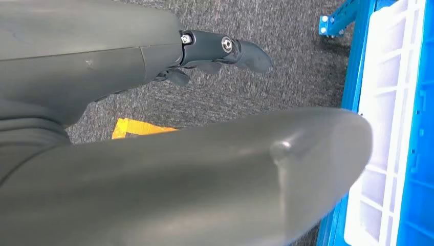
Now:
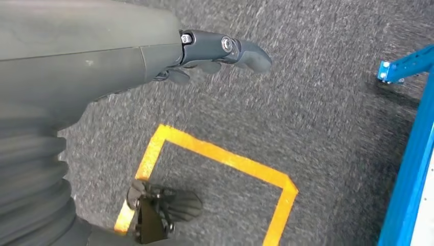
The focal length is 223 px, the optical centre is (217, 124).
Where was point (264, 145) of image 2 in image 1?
[223, 119]
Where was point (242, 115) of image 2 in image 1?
[196, 94]
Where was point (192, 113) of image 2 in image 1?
[147, 101]
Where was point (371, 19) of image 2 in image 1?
out of view
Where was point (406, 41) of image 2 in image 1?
out of view
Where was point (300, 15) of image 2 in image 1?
out of view
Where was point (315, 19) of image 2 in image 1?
out of view
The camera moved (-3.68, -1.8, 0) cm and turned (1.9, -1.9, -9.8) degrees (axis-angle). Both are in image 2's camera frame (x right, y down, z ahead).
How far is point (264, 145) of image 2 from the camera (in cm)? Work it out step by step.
Match in image 1: (223, 119)
Lens distortion: small
Without the rotation = (223, 119) rotated by (-1.9, 1.9, 9.8) degrees = (231, 128)
Disparity in x = 231 - 264 = -33 px
Pixels from centre = 231 - 217 = 14 px
Depth = (focal length * move right - pixels from centre * move ahead) / disparity = (223 * (-3.68) - 14 * 0) / (-33) = (-820.64 - 0) / (-33) = -820.64 / (-33) = 24.9 cm
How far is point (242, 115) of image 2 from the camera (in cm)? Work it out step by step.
Match in image 1: (196, 94)
Lens distortion: small
Without the rotation = (196, 94) rotated by (-1.9, 1.9, 9.8) degrees = (208, 99)
Disparity in x = 208 - 242 = -34 px
Pixels from centre = 208 - 217 = -9 px
Depth = (focal length * move right - pixels from centre * move ahead) / disparity = (223 * (-3.68) - (-9) * 0) / (-34) = (-820.64 - 0) / (-34) = -820.64 / (-34) = 24.1 cm
